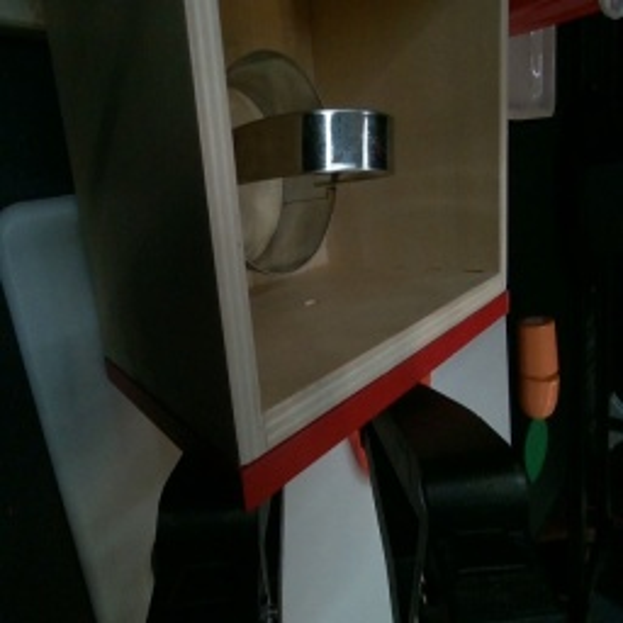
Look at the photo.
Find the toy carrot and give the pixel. (536, 380)
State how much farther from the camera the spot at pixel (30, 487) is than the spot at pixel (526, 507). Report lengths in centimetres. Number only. 6.0
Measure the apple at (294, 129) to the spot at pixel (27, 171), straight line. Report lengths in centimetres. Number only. Not in view.
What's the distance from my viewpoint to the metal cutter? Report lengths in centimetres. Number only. 11.4
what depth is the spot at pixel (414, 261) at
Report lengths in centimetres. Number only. 14.9
